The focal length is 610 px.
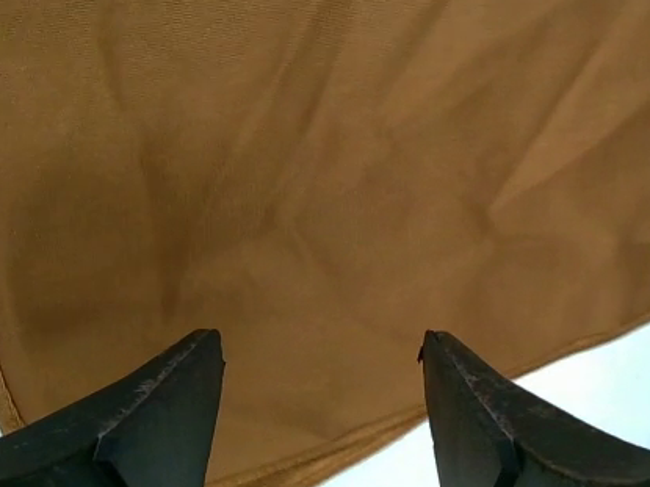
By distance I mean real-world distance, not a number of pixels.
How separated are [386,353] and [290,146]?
87 millimetres

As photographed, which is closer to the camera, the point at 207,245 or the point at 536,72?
the point at 207,245

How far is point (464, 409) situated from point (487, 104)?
140 millimetres

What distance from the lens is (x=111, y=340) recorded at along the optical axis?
177mm

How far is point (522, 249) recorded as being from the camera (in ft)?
0.788

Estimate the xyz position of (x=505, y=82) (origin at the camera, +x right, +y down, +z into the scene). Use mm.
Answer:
(62, -55, 211)

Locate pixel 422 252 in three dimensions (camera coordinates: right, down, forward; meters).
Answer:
(0.035, 0.003, 0.217)

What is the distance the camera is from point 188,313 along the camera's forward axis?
185 millimetres

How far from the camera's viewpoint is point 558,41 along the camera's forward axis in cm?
21.6

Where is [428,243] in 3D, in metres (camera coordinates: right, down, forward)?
(0.037, 0.000, 0.217)

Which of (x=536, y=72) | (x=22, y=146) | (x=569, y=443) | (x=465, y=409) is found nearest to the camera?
(x=569, y=443)

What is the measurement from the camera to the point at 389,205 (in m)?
0.205

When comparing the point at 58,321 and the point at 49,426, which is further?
the point at 58,321

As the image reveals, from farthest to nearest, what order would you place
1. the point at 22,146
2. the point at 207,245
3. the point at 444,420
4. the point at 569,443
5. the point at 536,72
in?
the point at 536,72 > the point at 207,245 > the point at 22,146 > the point at 444,420 > the point at 569,443

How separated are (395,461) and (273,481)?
0.054 meters

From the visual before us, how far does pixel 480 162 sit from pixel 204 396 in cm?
13.3

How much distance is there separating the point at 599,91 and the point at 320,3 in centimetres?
11.9

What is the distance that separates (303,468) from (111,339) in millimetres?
92

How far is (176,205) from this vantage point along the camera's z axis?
6.84 inches

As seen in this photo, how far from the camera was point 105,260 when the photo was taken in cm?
16.9

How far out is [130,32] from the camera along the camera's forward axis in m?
0.158

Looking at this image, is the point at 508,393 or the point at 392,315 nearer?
the point at 508,393

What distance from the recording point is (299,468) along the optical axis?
0.741 ft
